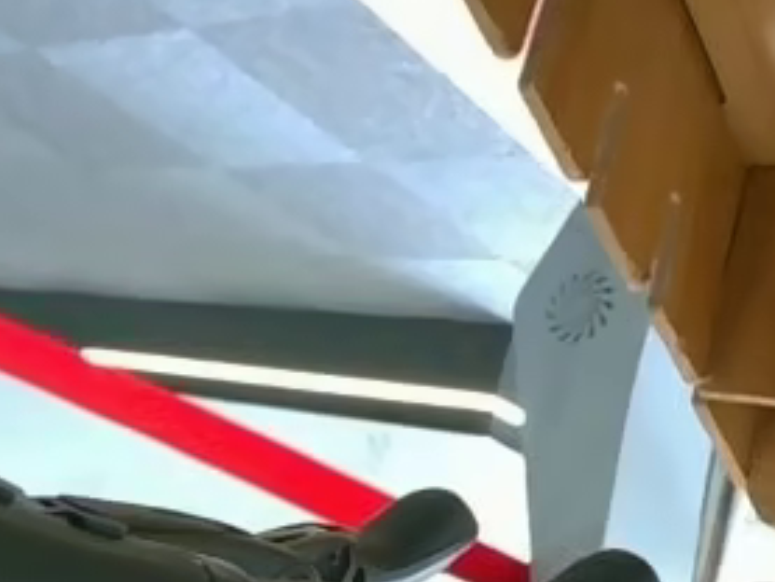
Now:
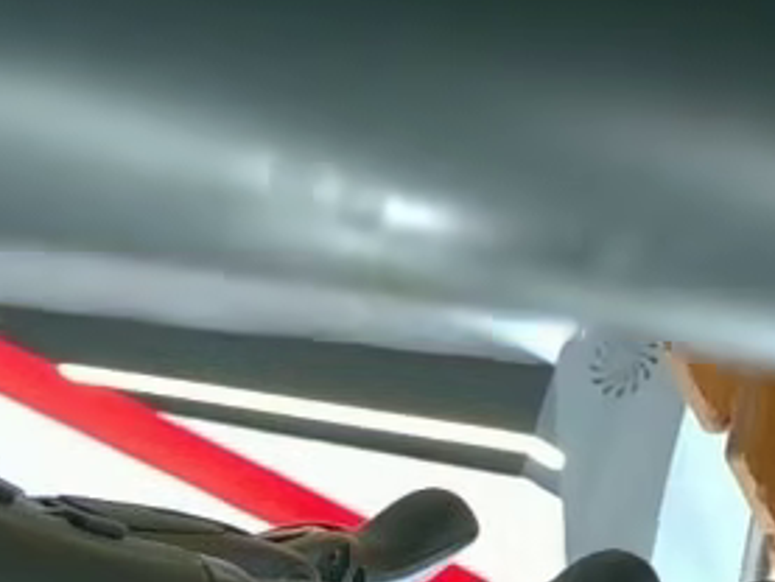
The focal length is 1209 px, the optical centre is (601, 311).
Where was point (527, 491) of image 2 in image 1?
[491, 450]
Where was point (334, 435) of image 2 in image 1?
[314, 403]
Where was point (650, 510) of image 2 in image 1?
[609, 456]
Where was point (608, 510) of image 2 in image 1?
[569, 462]
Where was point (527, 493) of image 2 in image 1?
[491, 453]
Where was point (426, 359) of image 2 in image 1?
[388, 322]
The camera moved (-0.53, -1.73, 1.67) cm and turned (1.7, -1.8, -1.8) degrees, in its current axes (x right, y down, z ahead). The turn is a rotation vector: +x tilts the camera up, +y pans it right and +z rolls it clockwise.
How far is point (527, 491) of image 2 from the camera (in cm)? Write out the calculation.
Match in image 1: (491, 450)
Lens distortion: small
Corrected for the turn = (491, 450) rotated by (-1.7, 1.8, 1.8) degrees = (524, 483)
Shift in y = 483 - 491 = -8 px, too small to triangulate
Depth ≈ 336.3 cm
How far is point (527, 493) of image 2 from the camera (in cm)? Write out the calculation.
Match in image 1: (491, 453)
Lens distortion: small
Corrected for the turn = (491, 453) rotated by (-1.7, 1.8, 1.8) degrees = (524, 486)
Shift in y = 486 - 493 = -7 px, too small to triangulate
Depth ≈ 336.2 cm
